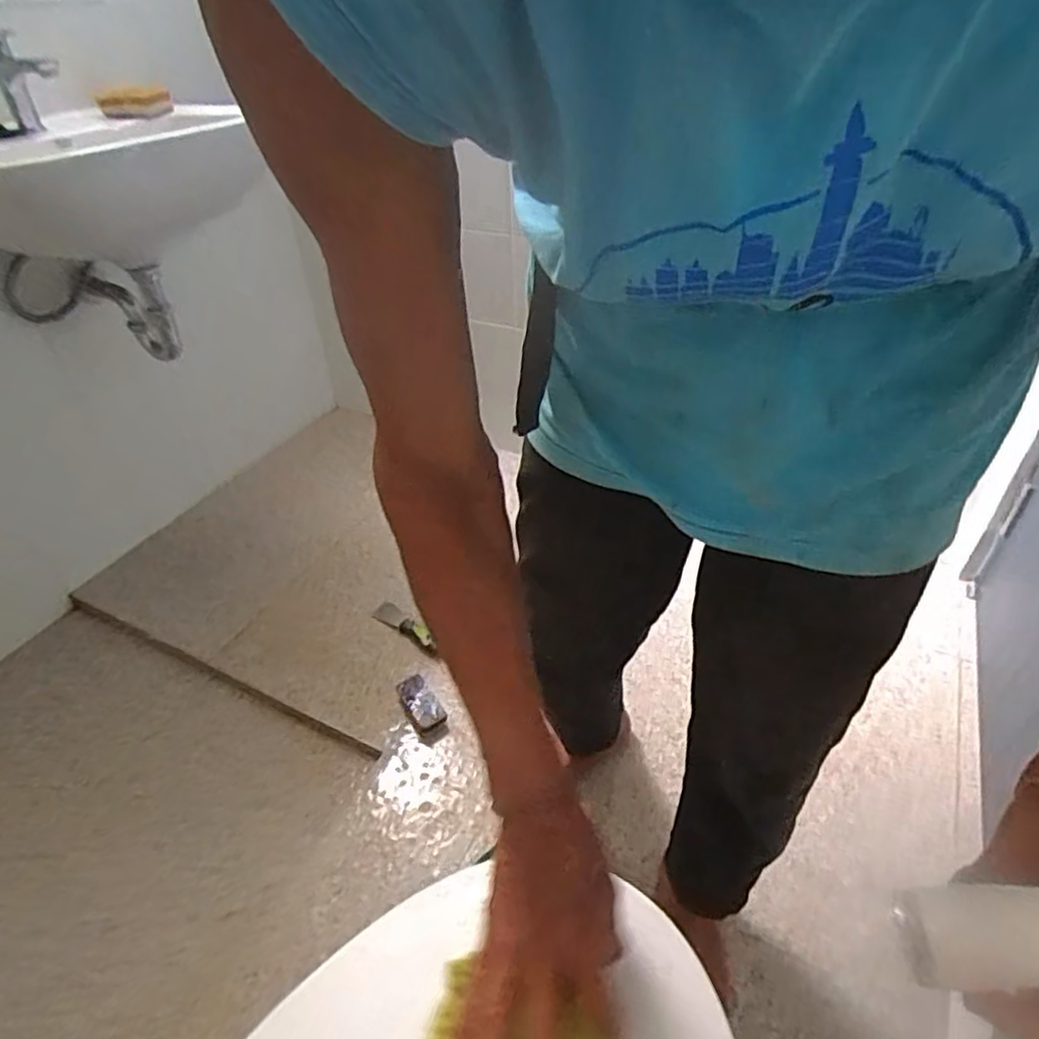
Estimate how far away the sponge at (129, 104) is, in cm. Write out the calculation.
Edges: (96, 102), (173, 102)
Physical size ≈ 13.3 cm
Size in pixels = 173 - 96 = 77 px
Focal length ≈ 660 px
Depth = focal length × physical size / size in pixels = 660 × 13.3 / 77 = 114.0 cm
